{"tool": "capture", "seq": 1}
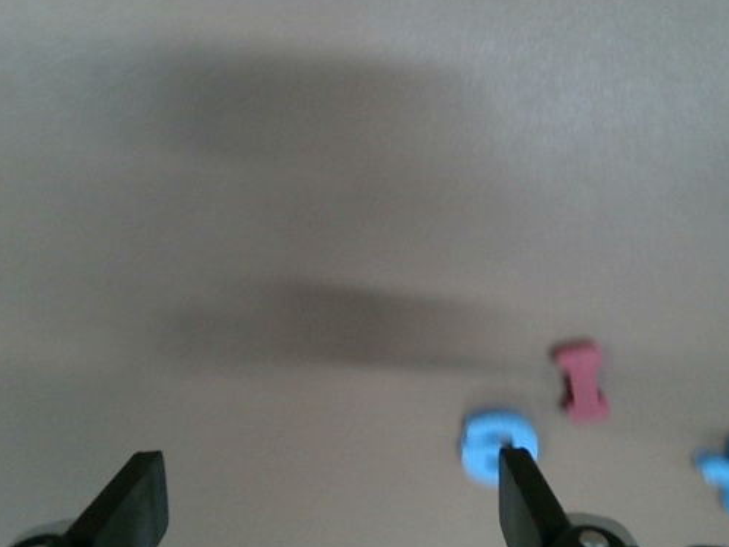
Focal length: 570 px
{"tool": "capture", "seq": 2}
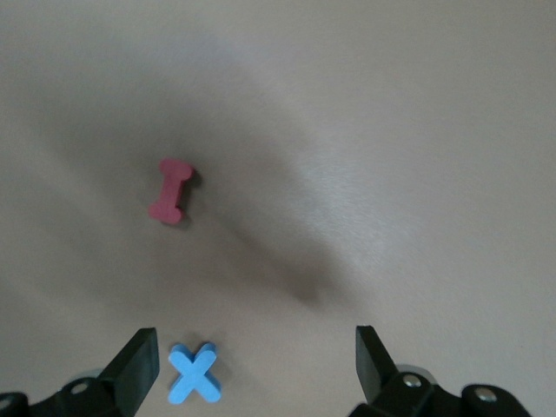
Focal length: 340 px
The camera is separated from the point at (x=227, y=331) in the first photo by twenty-four centimetres.
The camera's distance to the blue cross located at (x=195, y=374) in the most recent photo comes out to nineteen centimetres.
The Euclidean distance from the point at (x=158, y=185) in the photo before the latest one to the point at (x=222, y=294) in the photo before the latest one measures five centimetres.
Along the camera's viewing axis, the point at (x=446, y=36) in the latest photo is eighteen centimetres out.
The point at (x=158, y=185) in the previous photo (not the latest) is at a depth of twenty-two centimetres.
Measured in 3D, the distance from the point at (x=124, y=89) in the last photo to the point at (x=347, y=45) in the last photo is twelve centimetres.
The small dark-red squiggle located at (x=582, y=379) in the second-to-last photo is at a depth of twenty-three centimetres.
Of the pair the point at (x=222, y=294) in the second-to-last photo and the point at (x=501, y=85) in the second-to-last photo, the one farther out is the point at (x=222, y=294) in the second-to-last photo.
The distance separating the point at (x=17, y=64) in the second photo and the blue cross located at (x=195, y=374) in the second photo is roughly nineteen centimetres.
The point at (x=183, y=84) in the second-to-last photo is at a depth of twenty-one centimetres.
